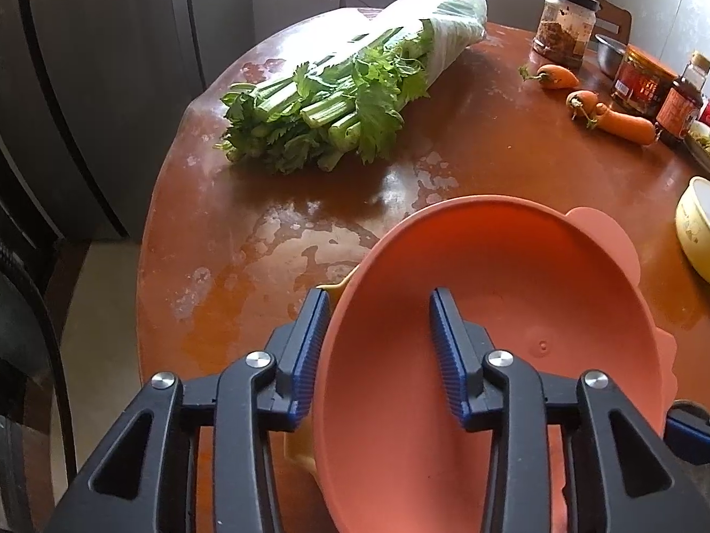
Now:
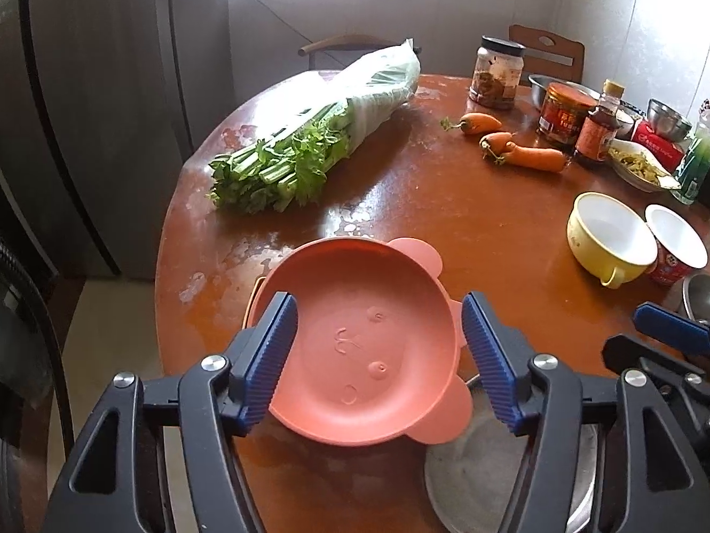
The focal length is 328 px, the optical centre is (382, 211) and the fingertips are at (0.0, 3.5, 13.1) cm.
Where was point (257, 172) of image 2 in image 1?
[295, 110]
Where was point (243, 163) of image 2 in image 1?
[273, 97]
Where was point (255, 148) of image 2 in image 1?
[293, 76]
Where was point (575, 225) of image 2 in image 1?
[693, 215]
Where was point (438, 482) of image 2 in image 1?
out of view
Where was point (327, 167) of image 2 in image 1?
[399, 108]
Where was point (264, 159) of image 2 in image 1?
[306, 93]
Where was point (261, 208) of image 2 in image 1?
[300, 164]
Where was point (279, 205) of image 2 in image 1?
[327, 161]
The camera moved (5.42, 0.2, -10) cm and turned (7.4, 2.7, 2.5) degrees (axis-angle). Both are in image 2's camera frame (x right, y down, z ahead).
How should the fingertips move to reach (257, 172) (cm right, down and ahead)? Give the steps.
In image 1: (295, 110)
Lens distortion: too large to triangulate
Depth by eye ≈ 29.3 cm
Right of the camera ≈ -11.9 cm
Down from the camera ≈ -3.7 cm
From the fingertips = (right, down, depth) − fingertips = (-11.9, -3.7, 29.3) − (0.0, 3.5, 13.1) = (-11.9, -7.2, 16.2) cm
Between the fingers? no
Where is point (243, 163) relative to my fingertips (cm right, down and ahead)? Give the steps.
In image 1: (273, 97)
Lens distortion: too large to triangulate
Depth by eye ≈ 30.2 cm
Right of the camera ≈ -13.8 cm
Down from the camera ≈ -4.8 cm
From the fingertips = (right, down, depth) − fingertips = (-13.8, -4.8, 30.2) − (0.0, 3.5, 13.1) = (-13.8, -8.3, 17.1) cm
Between the fingers? no
